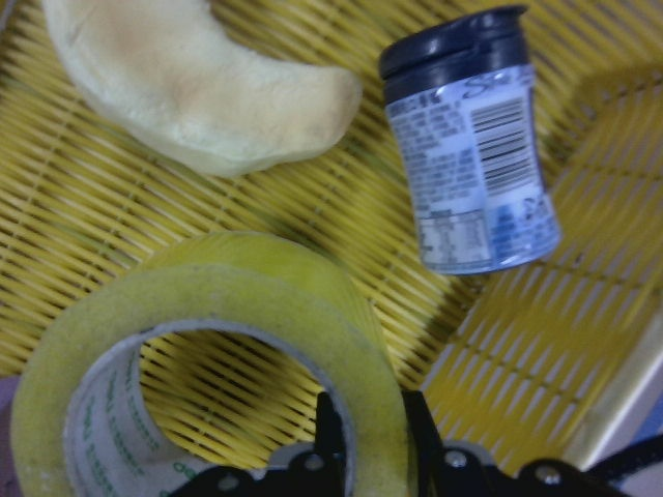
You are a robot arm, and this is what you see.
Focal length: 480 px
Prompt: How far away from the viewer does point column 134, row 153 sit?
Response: It's 191 mm away.

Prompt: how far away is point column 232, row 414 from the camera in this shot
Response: The camera is 213 mm from point column 232, row 414.

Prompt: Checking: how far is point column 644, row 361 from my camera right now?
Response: I'd estimate 141 mm.

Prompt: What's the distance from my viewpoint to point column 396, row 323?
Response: Estimated at 210 mm.

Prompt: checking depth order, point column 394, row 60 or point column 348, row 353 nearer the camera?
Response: Point column 348, row 353 is closer to the camera.

